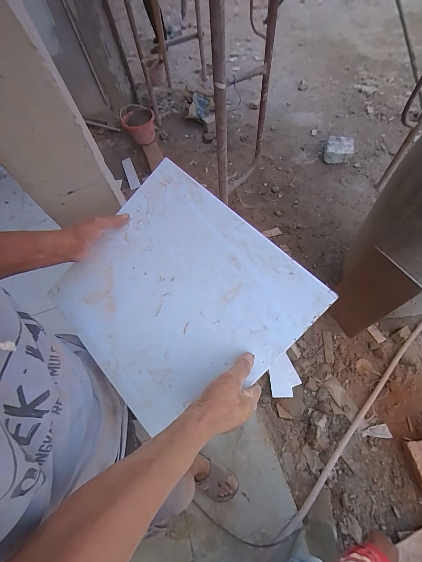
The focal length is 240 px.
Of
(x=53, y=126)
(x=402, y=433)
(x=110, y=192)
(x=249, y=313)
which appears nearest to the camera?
(x=249, y=313)

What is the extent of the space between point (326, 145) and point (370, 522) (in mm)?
2362

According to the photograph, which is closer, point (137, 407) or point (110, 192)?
point (137, 407)

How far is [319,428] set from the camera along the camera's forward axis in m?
1.070

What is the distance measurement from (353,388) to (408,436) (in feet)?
0.854

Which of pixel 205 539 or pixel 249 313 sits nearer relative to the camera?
pixel 249 313

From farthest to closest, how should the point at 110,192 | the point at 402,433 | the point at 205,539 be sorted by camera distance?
the point at 402,433 > the point at 205,539 > the point at 110,192

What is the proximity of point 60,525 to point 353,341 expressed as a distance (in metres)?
1.393

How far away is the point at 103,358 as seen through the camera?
17.54 inches

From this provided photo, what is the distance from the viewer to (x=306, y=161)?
2.087 metres

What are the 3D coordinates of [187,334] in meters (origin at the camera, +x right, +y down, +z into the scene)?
(-0.040, 0.091, 0.411)

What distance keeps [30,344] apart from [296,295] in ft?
1.124

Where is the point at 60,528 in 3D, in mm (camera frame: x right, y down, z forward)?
(-140, 231, 227)

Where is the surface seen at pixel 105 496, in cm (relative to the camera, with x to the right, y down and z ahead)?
(-10.5, 21.5, 24.3)

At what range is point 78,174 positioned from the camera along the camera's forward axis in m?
0.535

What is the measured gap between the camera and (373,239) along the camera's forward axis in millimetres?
1003

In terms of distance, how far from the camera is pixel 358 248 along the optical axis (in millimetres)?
1100

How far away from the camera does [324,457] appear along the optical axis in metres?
1.049

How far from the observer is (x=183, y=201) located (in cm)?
46.5

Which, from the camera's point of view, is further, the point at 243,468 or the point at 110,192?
the point at 243,468

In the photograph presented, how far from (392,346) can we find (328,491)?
2.426 feet

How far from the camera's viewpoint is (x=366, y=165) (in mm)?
2018

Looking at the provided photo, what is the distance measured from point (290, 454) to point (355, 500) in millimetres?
306
